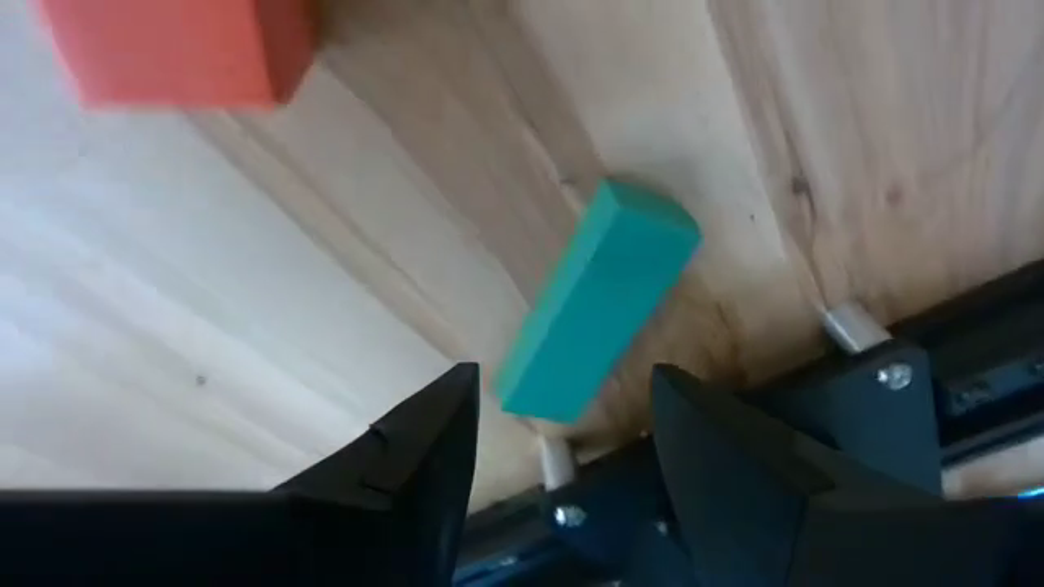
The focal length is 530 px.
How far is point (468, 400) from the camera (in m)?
0.09
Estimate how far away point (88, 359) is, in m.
0.13
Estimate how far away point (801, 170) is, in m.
0.13
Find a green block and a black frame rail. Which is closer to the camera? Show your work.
Green block: at (594, 300), depth ≈ 13.1 cm
Black frame rail: at (914, 406), depth ≈ 15.9 cm
Comparison: 13.1 < 15.9
Answer: green block
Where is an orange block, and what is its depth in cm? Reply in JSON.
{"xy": [170, 48], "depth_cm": 6.9}
